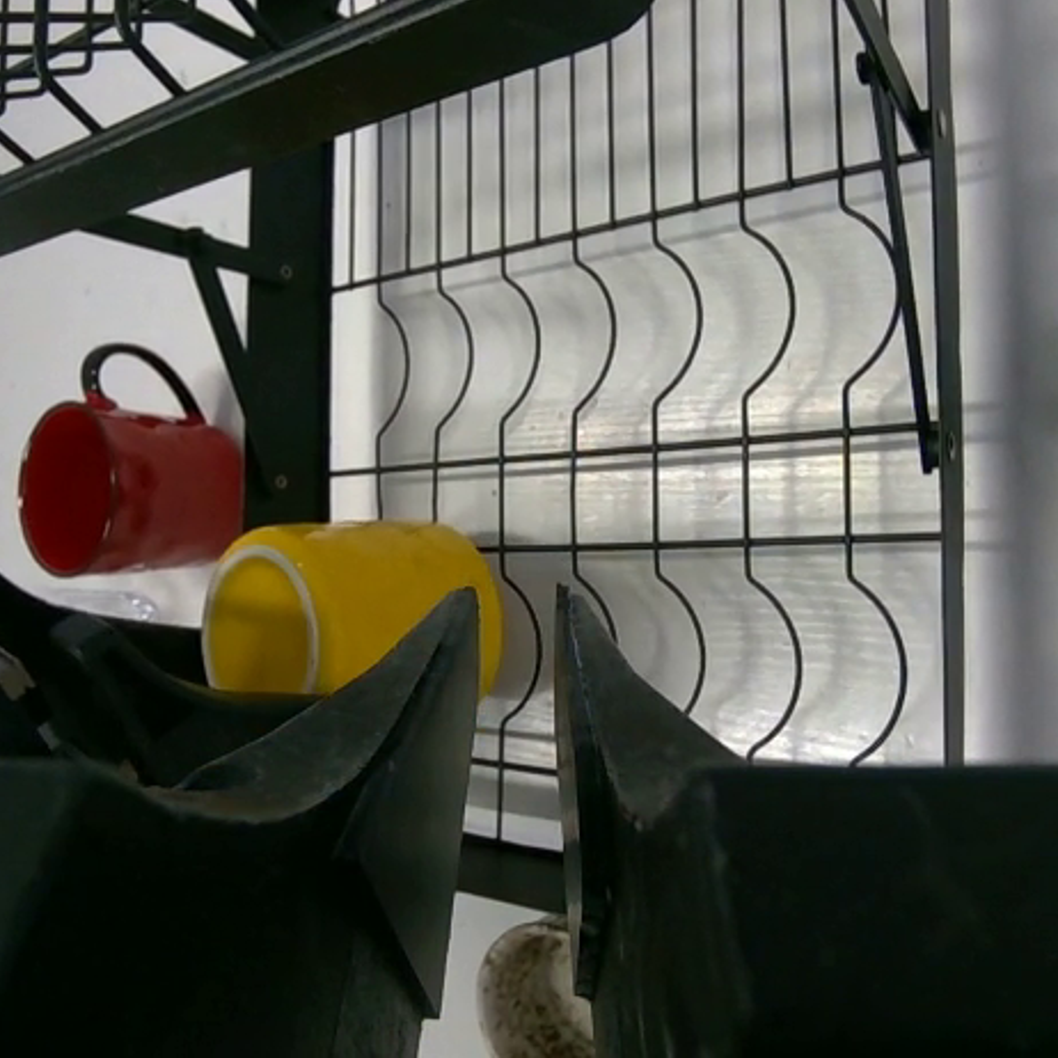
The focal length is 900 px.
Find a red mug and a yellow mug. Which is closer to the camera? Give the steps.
Red mug: pixel (122, 491), depth ≈ 43.1 cm
Yellow mug: pixel (310, 601), depth ≈ 30.1 cm
Depths: 30.1 < 43.1
Answer: yellow mug
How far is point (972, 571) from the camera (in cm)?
30.2
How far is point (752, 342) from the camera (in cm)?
34.8
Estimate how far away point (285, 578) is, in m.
0.315
